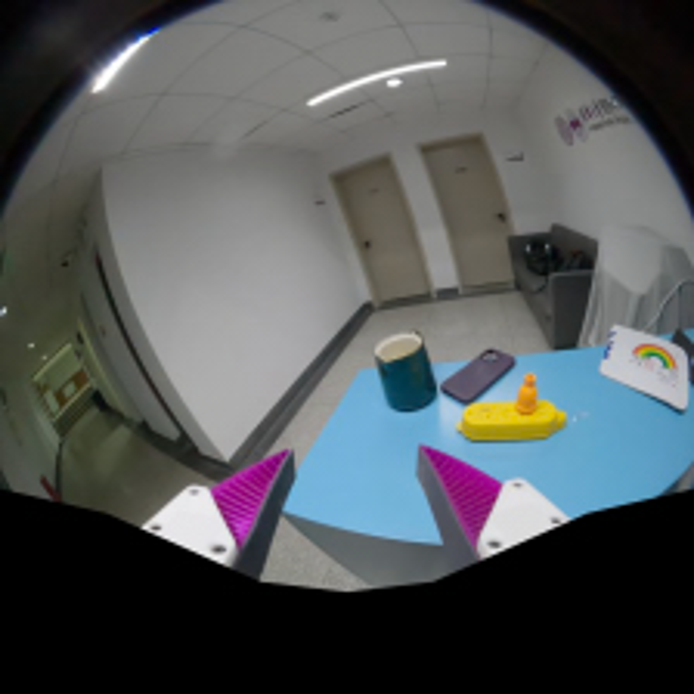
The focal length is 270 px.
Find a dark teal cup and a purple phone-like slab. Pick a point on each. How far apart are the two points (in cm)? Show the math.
Dark teal cup: pixel (407, 373), depth ≈ 44.8 cm
Purple phone-like slab: pixel (478, 376), depth ≈ 47.9 cm
Offset across the image ≈ 15.3 cm
Depth offset = 47.9 - 44.8 = 3.1 cm
Straight-line distance = √(offset across the image² + depth offset²) = √(15.3² + 3.1²) = 15.6 cm
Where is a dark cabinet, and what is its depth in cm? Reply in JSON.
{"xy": [562, 286], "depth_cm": 127.4}
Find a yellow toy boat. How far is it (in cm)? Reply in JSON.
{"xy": [515, 410], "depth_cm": 34.2}
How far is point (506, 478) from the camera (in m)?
0.283
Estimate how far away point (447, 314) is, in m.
2.888
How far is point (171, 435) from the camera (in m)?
1.989
